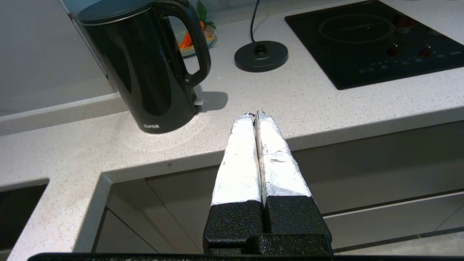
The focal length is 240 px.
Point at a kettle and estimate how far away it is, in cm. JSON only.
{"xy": [126, 24], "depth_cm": 31.9}
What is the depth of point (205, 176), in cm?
47.3
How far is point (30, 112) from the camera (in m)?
0.527
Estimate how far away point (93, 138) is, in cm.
48.9
